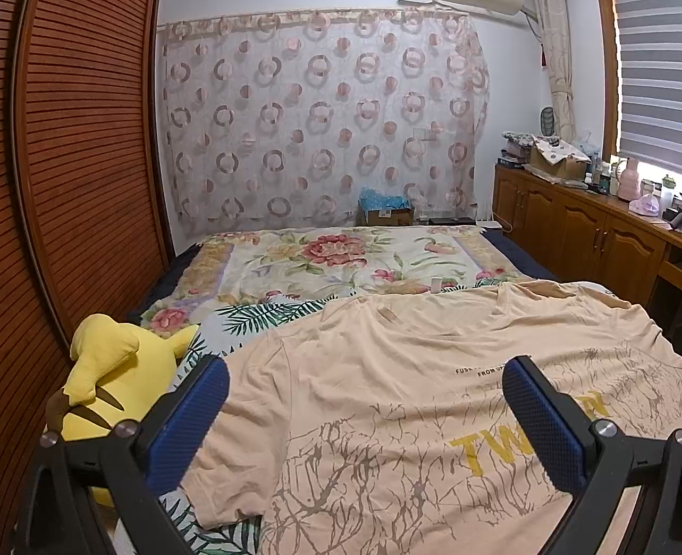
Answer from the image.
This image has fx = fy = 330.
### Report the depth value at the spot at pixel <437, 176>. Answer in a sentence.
The camera depth at the spot at pixel <437, 176> is 209.4 centimetres.

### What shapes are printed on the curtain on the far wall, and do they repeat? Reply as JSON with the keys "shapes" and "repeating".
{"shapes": ["rings", "dots"], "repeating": true}

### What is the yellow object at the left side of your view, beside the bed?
A yellow plush toy

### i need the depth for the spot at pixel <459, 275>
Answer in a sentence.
In this image, the depth of the spot at pixel <459, 275> is roughly 109.1 centimetres.

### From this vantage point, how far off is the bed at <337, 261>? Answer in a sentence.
Looking through the camera, the bed at <337, 261> is about 124.0 centimetres away.

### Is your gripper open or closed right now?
My gripper is open, with its two jaws spread wide apart.

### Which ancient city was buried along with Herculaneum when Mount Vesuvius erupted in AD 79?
Pompeii was buried along with Herculaneum in that eruption.

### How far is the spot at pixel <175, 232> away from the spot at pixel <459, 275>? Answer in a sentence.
The spot at pixel <175, 232> and the spot at pixel <459, 275> sit about 193.4 centimetres from each other.

